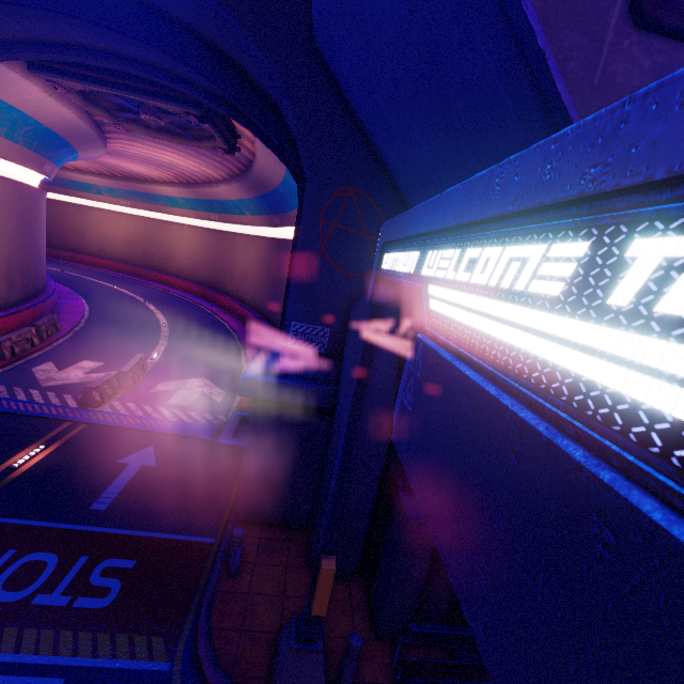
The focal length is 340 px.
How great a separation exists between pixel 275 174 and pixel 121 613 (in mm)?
17796

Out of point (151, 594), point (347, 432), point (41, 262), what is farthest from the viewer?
point (41, 262)

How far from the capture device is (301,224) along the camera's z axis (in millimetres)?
7414

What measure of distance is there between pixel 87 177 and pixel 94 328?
102 ft

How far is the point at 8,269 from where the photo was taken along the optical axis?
56.6 ft

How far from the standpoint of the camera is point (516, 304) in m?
1.29

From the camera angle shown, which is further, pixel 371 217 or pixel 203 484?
pixel 203 484

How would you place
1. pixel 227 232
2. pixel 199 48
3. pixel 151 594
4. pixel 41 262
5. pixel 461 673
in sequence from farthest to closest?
1. pixel 227 232
2. pixel 41 262
3. pixel 199 48
4. pixel 151 594
5. pixel 461 673

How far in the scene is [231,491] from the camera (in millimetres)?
9844

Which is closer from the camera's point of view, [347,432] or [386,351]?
[347,432]

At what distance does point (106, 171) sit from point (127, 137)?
75.9 ft

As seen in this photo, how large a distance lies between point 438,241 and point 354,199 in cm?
573

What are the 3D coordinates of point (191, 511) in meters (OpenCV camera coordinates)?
(-3.89, 4.38, 8.85)

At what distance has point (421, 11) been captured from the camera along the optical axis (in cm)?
343

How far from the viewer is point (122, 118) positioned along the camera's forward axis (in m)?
14.8

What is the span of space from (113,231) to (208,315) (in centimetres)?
2556

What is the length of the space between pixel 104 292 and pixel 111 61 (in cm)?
2710

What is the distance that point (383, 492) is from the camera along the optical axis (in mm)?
7703

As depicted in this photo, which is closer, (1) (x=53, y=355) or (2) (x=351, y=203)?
(2) (x=351, y=203)

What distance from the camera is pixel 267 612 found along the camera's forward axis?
6.56m

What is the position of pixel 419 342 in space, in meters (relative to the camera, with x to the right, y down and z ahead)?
(0.48, 0.00, 2.11)

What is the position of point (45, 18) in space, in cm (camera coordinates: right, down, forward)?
(-740, -806, 853)

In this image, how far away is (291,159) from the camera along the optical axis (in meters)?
9.41
